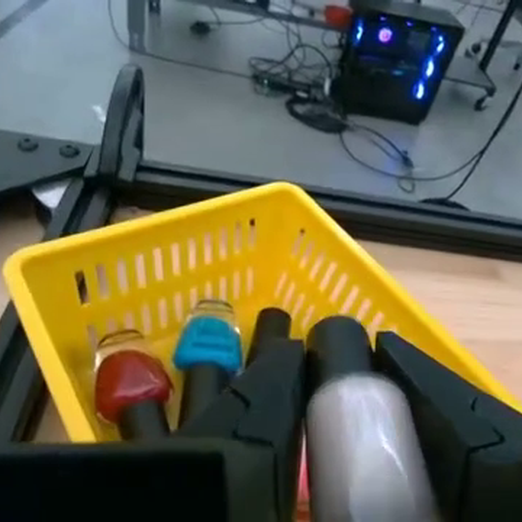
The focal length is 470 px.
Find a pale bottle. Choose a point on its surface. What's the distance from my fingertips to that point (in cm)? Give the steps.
Where the fingertips would meet: pixel (338, 348), depth ≈ 11.0 cm
Pale bottle: pixel (353, 422), depth ≈ 6.8 cm
Forward = object depth - fingertip depth = 6.8 - 11.0 = -4.2 cm
Right of the fingertips ≈ -0.2 cm
Down from the fingertips ≈ 0.4 cm
Total distance = √(forward² + right² + down²) = √((-4.2)² + (-0.2)² + 0.4²) = 4.2 cm
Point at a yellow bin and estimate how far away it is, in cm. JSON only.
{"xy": [154, 253], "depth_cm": 17.5}
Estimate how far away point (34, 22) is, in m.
2.29
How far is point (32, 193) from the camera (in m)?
0.22
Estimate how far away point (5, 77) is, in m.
1.90
